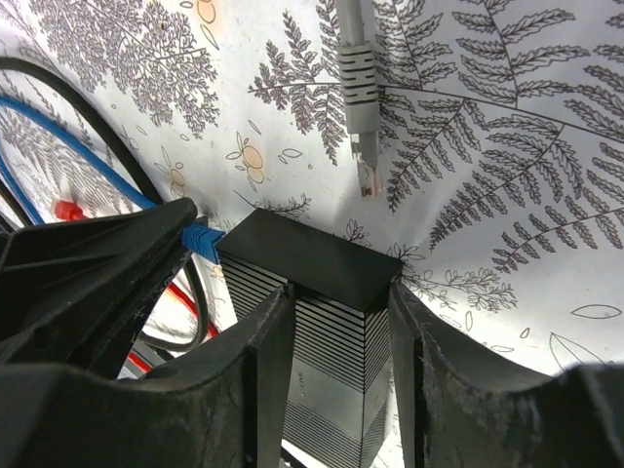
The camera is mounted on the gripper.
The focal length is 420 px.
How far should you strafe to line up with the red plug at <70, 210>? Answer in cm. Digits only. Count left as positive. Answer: 19.1
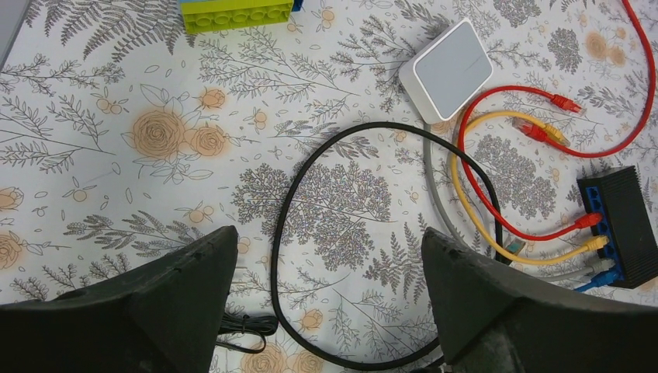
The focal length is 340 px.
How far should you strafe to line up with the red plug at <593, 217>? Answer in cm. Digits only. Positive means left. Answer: -32.2
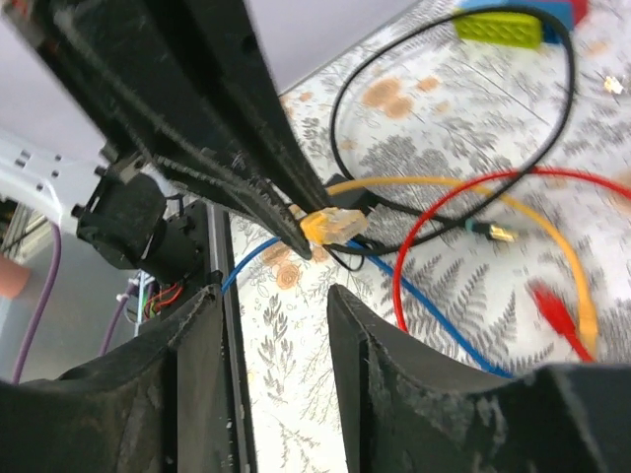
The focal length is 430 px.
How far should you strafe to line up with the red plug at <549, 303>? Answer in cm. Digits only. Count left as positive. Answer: -17.7
